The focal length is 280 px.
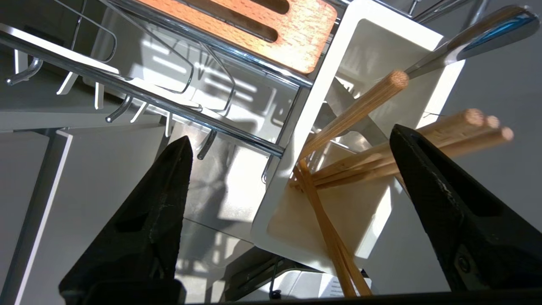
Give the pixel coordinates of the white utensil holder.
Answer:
[381,46]

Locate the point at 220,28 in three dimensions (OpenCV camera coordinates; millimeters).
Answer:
(-27, -73, 156)

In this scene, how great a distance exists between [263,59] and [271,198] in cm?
8.9

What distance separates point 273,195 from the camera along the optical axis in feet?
0.61

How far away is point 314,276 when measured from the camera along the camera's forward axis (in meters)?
0.53

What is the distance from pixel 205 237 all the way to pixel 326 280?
1.177ft

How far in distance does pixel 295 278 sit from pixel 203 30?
1.620ft

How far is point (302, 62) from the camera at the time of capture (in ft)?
0.52

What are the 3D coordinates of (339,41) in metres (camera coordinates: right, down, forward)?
(0.040, -0.064, 0.154)

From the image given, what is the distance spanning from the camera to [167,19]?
156mm

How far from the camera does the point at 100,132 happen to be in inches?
13.92

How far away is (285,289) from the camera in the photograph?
21.29 inches

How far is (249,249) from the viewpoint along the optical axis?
0.77 metres

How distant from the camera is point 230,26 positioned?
0.16 m
